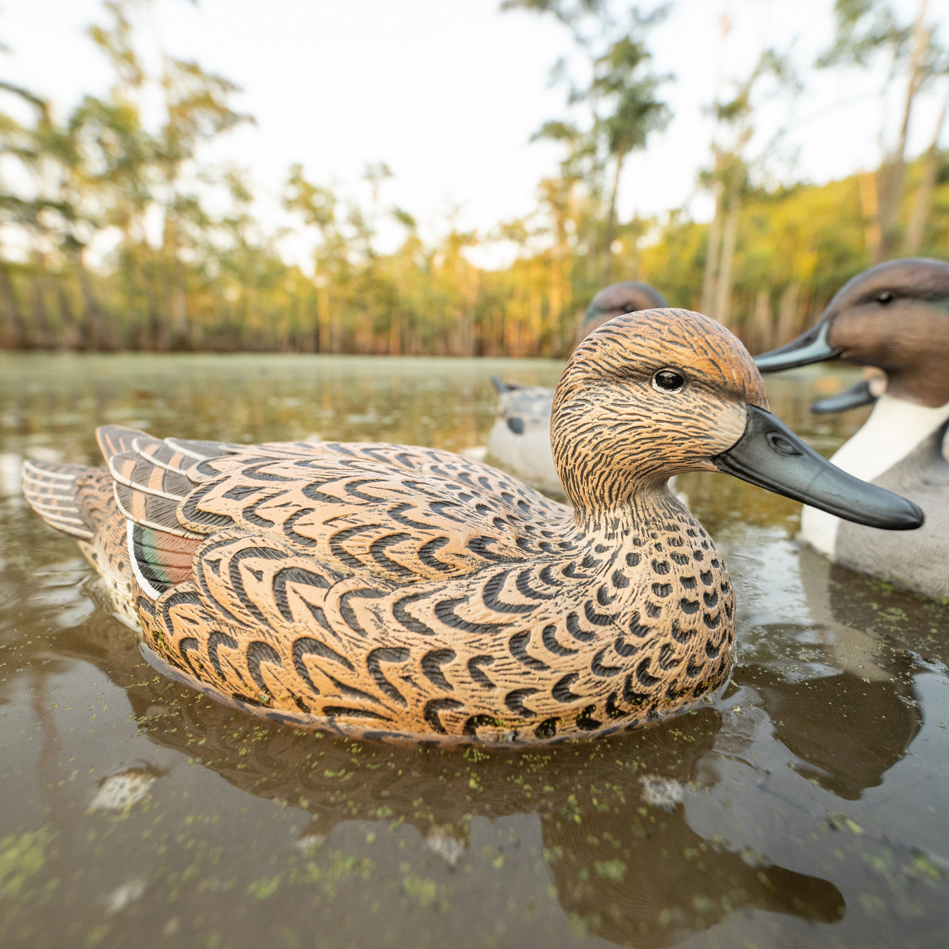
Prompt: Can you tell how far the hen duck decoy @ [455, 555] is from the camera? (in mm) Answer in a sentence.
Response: In camera coordinates, the hen duck decoy @ [455, 555] has a depth of 254 mm.

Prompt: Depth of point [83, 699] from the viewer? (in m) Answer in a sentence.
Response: Seen from the camera, point [83, 699] lies at a depth of 0.289 m.

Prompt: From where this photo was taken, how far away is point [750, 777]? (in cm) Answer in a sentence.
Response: Point [750, 777] is at a depth of 24.6 cm.

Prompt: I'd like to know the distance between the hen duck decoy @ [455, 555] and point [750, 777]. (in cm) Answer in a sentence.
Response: The hen duck decoy @ [455, 555] and point [750, 777] are 15.0 cm apart.

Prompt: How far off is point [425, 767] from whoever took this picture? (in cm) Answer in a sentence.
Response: Along the camera's viewing axis, point [425, 767] is 24.8 cm out.

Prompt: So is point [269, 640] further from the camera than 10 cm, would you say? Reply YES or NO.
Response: YES.

